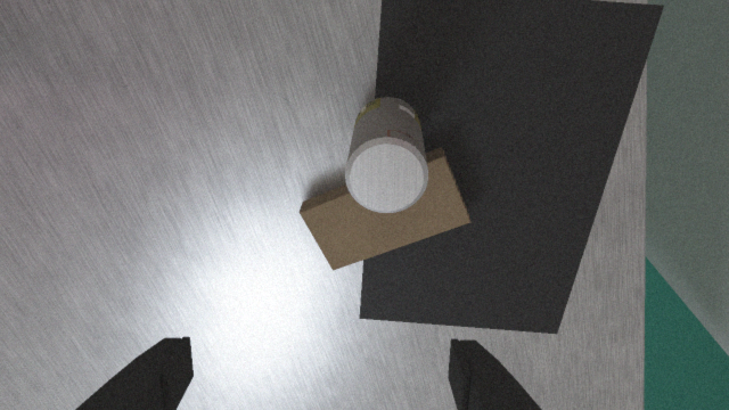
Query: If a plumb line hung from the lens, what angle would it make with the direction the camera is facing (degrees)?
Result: 28
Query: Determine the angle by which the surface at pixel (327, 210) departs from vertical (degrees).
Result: 89
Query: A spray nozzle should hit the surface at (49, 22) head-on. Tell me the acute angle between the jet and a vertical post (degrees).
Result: 0
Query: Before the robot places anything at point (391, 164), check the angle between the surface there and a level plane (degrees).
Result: 0
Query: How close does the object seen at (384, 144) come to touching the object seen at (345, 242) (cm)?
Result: 0.7
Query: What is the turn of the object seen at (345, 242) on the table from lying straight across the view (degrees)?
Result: 24
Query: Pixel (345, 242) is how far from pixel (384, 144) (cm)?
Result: 18.2
